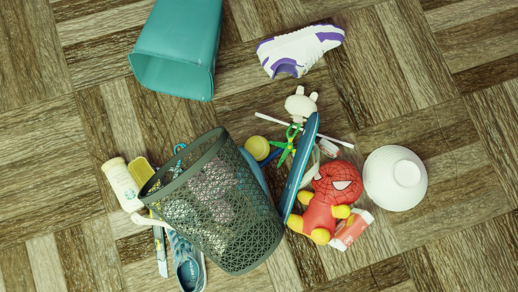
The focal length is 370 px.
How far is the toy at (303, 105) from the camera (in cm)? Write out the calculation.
Edges: (317, 93), (292, 120)
True size across the view ≈ 9.7 cm
Size in the image = √((317 - 292)² + (120 - 93)²) = 37 px
Distance from the camera = focal length · true size / size in the image = 370 · 9.7 / 37 = 97.0 cm
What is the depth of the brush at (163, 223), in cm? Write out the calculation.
Edges: (132, 212), (224, 247)
True size across the view ≈ 22.0 cm
Size in the image = √((224 - 132)² + (247 - 212)²) = 98 px
Distance from the camera = focal length · true size / size in the image = 370 · 22.0 / 98 = 83.1 cm
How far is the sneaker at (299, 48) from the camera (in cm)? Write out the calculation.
Edges: (259, 60), (344, 34)
True size across the view ≈ 23.7 cm
Size in the image = √((344 - 259)² + (60 - 34)²) = 89 px
Distance from the camera = focal length · true size / size in the image = 370 · 23.7 / 89 = 98.5 cm
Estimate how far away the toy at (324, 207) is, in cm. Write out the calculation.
Edges: (351, 163), (296, 232)
True size across the view ≈ 21.6 cm
Size in the image = √((351 - 296)² + (232 - 163)²) = 88 px
Distance from the camera = focal length · true size / size in the image = 370 · 21.6 / 88 = 90.8 cm
